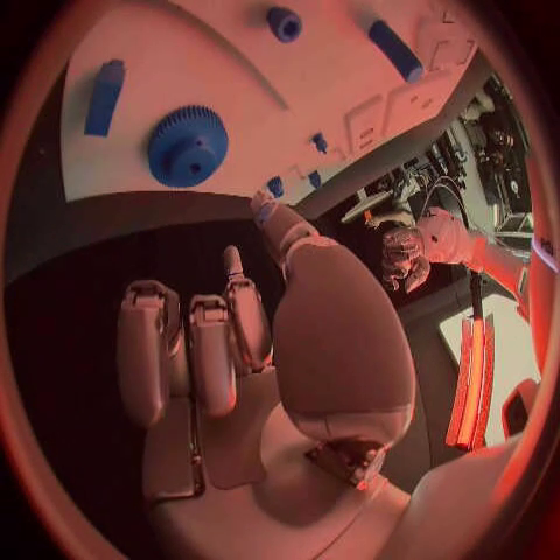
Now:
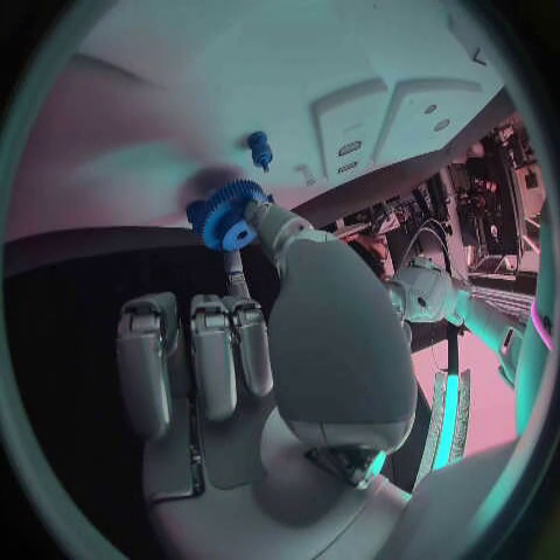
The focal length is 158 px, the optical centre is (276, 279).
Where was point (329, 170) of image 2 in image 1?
[354, 148]
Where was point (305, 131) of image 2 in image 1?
[341, 129]
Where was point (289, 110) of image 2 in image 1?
[334, 120]
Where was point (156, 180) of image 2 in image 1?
[262, 161]
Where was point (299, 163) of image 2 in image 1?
[335, 147]
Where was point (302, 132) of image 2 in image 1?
[339, 130]
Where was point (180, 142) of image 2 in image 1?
[282, 140]
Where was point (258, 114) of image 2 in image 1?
[320, 125]
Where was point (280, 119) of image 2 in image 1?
[329, 125]
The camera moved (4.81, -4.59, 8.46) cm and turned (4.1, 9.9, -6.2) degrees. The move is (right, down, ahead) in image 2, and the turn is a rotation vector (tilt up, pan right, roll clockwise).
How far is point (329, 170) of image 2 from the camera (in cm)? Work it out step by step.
In image 1: (354, 148)
Lens distortion: too large to triangulate
Depth ≈ 15.5 cm
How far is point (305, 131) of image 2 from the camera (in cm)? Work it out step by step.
In image 1: (341, 129)
Lens distortion: too large to triangulate
Depth ≈ 9.6 cm
